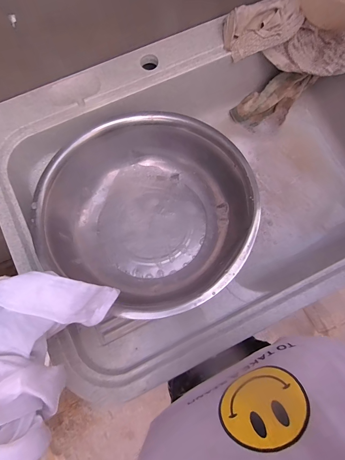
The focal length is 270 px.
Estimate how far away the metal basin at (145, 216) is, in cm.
45.8
